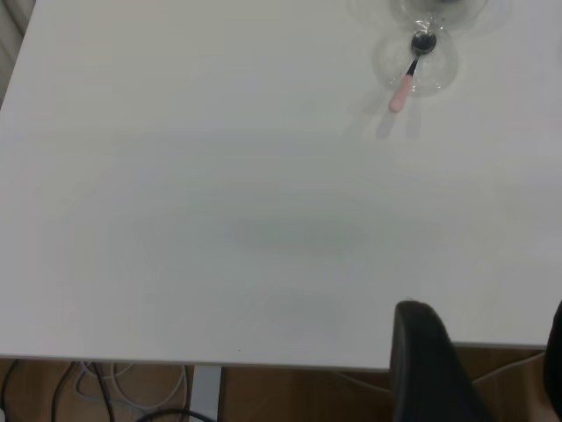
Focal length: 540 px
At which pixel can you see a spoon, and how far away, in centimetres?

407,85, 56.4 cm

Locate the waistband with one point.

No waistband in view, so I can't say.

